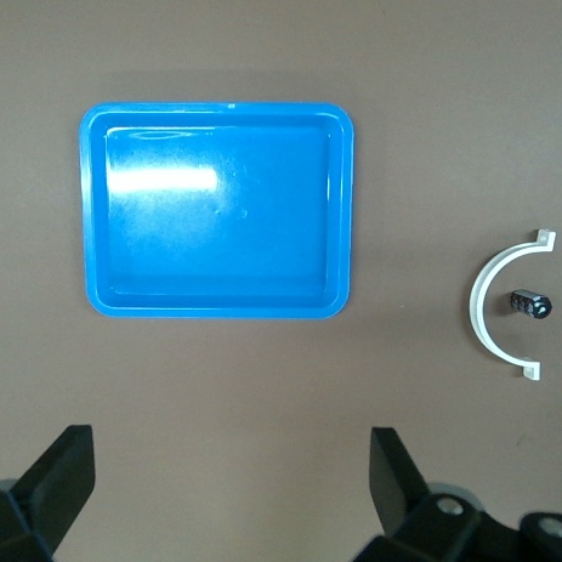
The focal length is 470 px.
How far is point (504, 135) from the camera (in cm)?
59.5
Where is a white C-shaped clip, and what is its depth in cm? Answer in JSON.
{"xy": [544, 243], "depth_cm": 59.5}
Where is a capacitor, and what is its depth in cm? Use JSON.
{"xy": [531, 304], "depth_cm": 58.1}
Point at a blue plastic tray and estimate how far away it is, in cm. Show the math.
Location: (217, 203)
Edges: (83, 210), (350, 210)
Span in the image = 350 − 83 = 267 px
Physical span ≈ 33.1 cm
Distance from the camera = focal length × physical span / span in the image = 470 × 33.1 / 267 = 58.3 cm
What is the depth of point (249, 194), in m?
0.60
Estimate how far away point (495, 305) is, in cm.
62.7
